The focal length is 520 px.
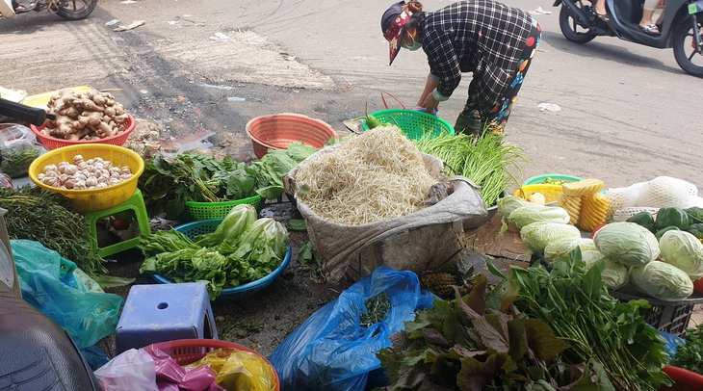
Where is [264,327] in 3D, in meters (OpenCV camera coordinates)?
(-0.49, 0.75, 2.92)

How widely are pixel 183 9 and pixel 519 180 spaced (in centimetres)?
678

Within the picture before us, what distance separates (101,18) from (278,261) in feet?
22.8

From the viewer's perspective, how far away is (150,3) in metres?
9.02

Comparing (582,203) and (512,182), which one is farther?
(512,182)

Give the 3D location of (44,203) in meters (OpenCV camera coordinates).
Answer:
(-1.63, 0.04, 2.75)

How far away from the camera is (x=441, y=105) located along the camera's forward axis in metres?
6.19

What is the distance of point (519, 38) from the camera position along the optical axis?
160 inches

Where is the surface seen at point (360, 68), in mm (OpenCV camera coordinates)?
(125, -1731, 7094)

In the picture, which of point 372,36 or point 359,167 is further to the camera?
point 372,36

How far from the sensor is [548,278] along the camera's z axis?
84.0 inches

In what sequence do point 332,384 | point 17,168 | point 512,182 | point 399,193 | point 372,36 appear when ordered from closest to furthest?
point 332,384 → point 399,193 → point 17,168 → point 512,182 → point 372,36

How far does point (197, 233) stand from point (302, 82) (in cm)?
345

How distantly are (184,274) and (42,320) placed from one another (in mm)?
1517

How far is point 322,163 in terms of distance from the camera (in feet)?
10.3

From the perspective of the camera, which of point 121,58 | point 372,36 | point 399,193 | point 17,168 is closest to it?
point 399,193

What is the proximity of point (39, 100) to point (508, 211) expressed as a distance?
3.95 meters

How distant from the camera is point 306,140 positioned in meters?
4.66

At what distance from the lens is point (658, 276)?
2.51 meters

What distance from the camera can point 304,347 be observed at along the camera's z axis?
2322 mm

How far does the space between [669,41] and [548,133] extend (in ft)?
11.4

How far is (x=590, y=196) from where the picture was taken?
11.4 feet
